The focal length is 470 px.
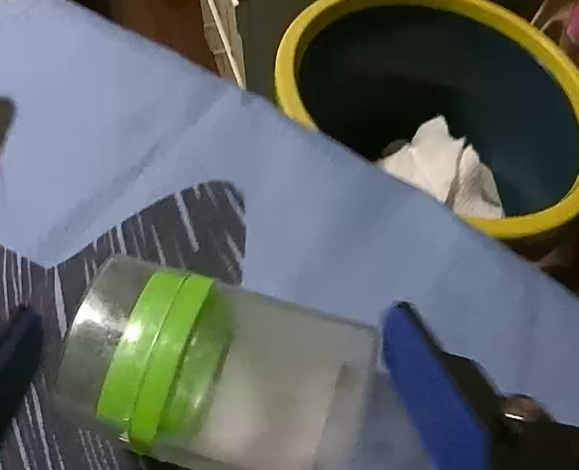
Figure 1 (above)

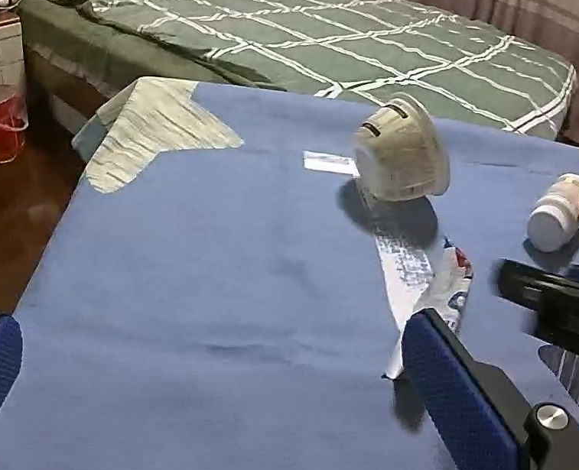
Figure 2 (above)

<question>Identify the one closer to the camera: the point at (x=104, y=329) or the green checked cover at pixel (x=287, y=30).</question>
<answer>Going with the point at (x=104, y=329).</answer>
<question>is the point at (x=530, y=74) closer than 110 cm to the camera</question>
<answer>no</answer>
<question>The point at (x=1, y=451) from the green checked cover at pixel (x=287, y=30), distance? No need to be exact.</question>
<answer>~151 cm</answer>
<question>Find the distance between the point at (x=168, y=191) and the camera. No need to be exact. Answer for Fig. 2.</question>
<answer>Maybe 36 cm.</answer>
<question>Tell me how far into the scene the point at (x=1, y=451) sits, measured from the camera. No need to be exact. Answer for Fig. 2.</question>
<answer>Somewhere near 18 cm.</answer>
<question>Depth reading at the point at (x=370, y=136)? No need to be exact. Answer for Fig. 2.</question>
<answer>The camera is 36 cm from the point at (x=370, y=136).</answer>
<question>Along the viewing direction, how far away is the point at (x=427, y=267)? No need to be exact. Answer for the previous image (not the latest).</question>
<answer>Estimated at 16 cm.</answer>
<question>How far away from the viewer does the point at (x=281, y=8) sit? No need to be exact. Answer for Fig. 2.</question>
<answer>Looks like 174 cm.</answer>
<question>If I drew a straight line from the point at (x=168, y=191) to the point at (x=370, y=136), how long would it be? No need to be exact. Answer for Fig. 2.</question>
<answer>They're about 17 cm apart.</answer>
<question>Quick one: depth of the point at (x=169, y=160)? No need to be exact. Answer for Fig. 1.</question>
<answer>About 18 cm from the camera.</answer>
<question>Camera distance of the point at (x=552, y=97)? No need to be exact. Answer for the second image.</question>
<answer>Around 138 cm.</answer>
